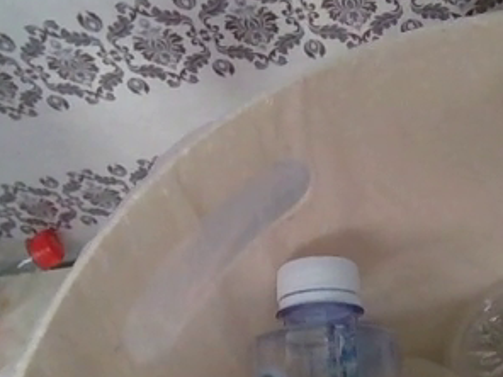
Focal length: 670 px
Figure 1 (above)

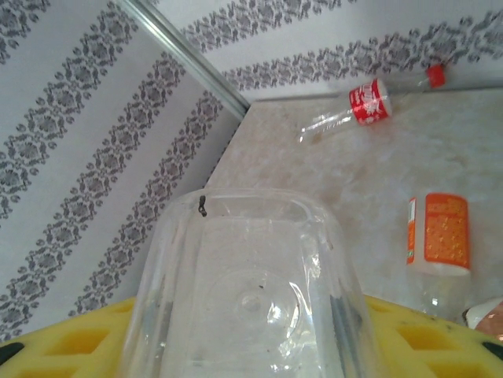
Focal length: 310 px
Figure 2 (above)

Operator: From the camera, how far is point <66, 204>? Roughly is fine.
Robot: 25 inches
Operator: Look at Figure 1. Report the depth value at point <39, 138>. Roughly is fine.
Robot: 20 inches
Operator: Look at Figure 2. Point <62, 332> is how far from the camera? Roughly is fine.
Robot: 3 inches
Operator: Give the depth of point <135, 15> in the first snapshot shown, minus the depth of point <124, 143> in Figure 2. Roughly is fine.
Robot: -11 inches
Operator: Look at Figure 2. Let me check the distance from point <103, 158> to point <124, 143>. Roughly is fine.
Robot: 2 inches
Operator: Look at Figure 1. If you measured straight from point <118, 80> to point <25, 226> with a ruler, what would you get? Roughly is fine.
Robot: 8 inches
